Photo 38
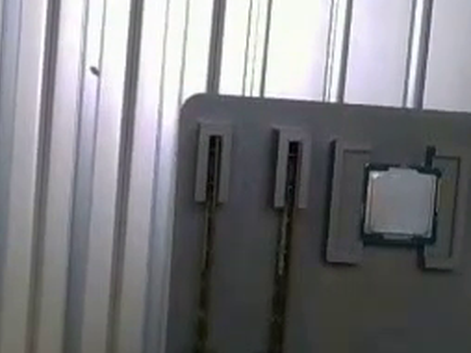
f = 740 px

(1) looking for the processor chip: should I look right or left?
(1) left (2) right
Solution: (2) right
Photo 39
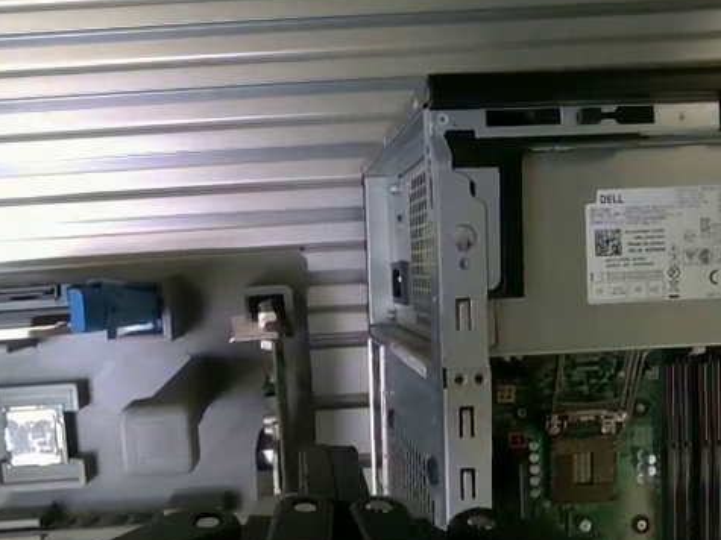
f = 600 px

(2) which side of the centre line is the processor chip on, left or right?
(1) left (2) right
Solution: (1) left
